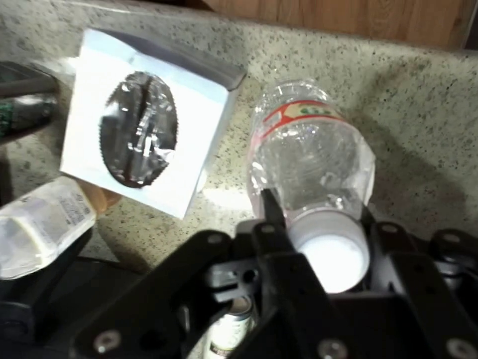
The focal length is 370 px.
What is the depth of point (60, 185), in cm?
36.4
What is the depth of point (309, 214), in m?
0.147
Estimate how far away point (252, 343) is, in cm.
8.2
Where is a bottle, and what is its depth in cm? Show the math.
Location: (20, 237)
Edge pixels: (6, 205), (40, 269)
Size in the image = √((40 - 6)² + (269 - 205)²) = 72 px
Actual size ≈ 6.1 cm
Depth = focal length × actual size / size in the image = 370 × 6.1 / 72 = 31.3 cm
